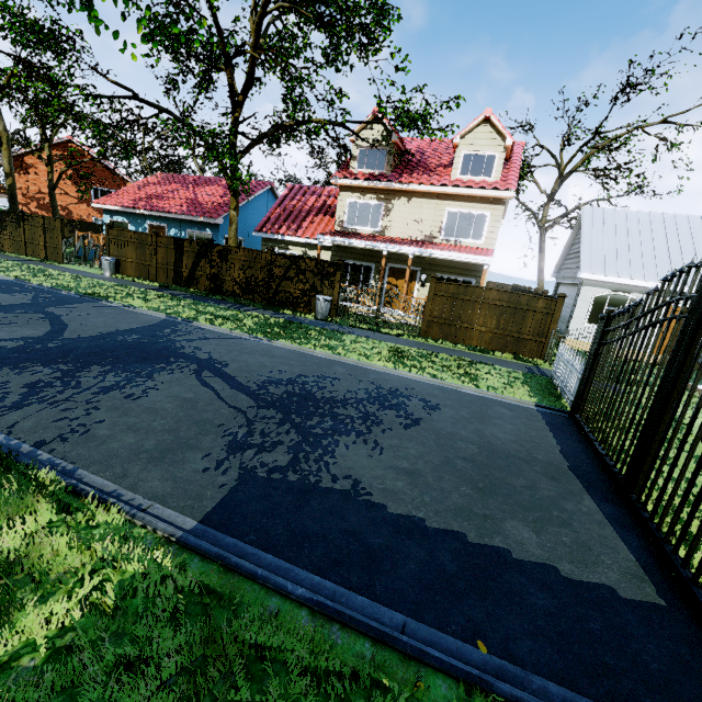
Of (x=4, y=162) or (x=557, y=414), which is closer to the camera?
(x=557, y=414)

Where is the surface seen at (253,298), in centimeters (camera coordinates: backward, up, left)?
(-1639, 243, 453)

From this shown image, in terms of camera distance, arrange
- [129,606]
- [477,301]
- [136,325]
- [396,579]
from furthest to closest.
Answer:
[477,301], [136,325], [396,579], [129,606]

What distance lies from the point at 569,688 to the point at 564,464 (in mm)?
3873

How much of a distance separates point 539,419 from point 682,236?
14522 millimetres

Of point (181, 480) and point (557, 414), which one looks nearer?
point (181, 480)

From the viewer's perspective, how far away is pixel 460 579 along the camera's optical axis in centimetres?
341

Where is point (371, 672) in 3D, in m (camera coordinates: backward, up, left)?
(-2.49, -2.28, -0.14)

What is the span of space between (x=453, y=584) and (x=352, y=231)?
1700 cm

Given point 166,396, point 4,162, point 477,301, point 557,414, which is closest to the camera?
point 166,396

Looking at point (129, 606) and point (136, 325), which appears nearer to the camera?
point (129, 606)

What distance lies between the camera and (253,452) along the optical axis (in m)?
4.98

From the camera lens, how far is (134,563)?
2.94m

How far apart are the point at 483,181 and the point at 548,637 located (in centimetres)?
1660

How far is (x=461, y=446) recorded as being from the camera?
600 cm

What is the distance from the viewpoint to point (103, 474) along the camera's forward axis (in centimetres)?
415

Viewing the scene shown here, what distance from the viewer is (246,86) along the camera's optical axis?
15.3 meters

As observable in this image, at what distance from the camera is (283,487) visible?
434 centimetres

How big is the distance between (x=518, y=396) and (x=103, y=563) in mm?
8723

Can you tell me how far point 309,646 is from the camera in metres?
2.64

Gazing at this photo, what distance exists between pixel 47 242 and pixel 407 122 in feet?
69.2

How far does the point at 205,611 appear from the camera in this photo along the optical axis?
2.77m

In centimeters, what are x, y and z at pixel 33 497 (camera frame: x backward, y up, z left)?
(-358, -149, 324)
